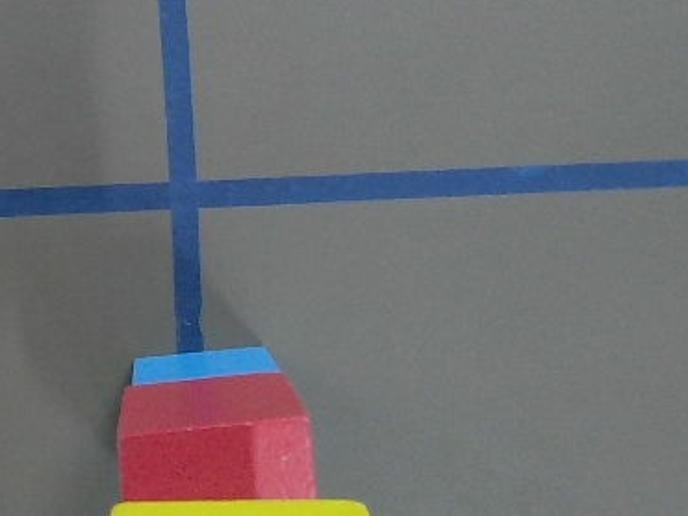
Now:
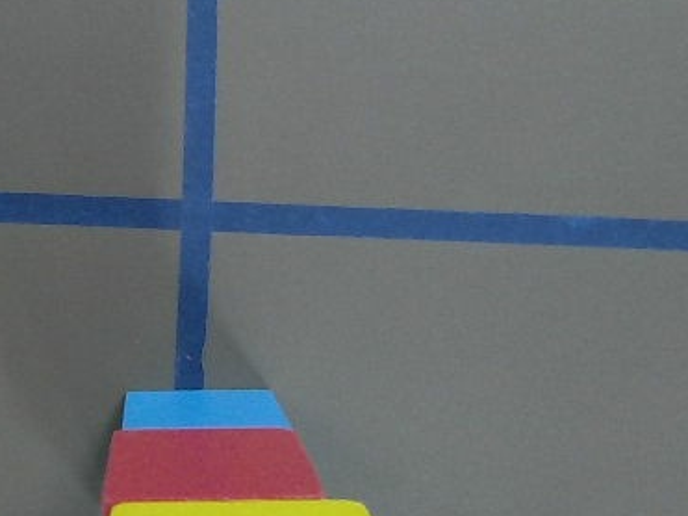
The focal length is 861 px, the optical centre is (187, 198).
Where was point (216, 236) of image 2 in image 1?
[202, 212]
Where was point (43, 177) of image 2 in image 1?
[43, 172]
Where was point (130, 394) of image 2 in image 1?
[138, 361]
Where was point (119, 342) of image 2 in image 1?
[124, 315]
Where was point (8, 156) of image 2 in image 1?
[10, 157]
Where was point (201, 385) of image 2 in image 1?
[201, 347]
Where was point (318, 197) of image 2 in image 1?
[291, 169]
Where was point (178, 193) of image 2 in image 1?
[166, 177]
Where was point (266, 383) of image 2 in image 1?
[259, 340]
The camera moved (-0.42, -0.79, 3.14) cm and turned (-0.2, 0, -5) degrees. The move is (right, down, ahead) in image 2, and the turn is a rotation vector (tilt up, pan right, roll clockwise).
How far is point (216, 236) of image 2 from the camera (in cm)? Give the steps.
Match in image 1: (202, 212)
Lens distortion: small
Corrected for the turn = (202, 212) rotated by (0.2, 0, 5) degrees = (201, 210)
Disparity in y = 210 - 236 = -26 px
Pixels from centre = 210 - 198 = 12 px
Depth = (focal length * move down - pixels from centre * move ahead) / disparity = (861 * (-0.79) - 12 * 3.14) / (-26) = (-680.19 - 37.68) / (-26) = -717.87 / (-26) = 27.6 cm
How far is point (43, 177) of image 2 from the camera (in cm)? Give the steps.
Match in image 1: (43, 172)
Lens distortion: small
Corrected for the turn = (43, 172) rotated by (0.2, 0, 5) degrees = (46, 157)
Disparity in y = 157 - 177 = -20 px
Pixels from centre = 157 - 198 = -41 px
Depth = (focal length * move down - pixels from centre * move ahead) / disparity = (861 * (-0.79) - (-41) * 3.14) / (-20) = (-680.19 - (-128.74)) / (-20) = -551.45 / (-20) = 27.6 cm
